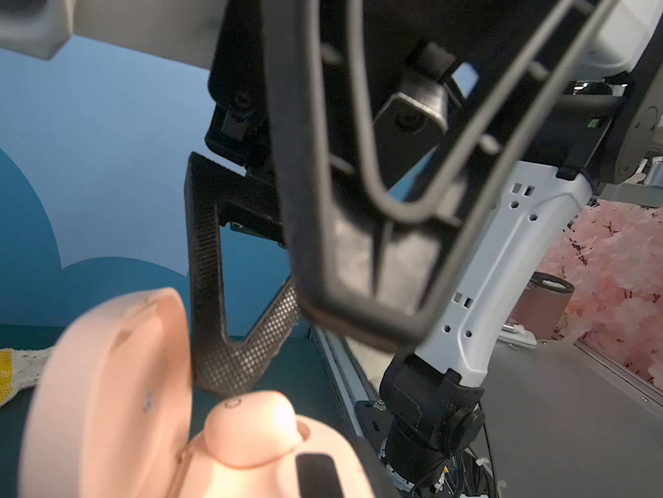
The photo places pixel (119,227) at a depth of 0.527 m.
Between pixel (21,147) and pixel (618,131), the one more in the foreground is pixel (618,131).
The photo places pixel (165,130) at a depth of 0.506 m.
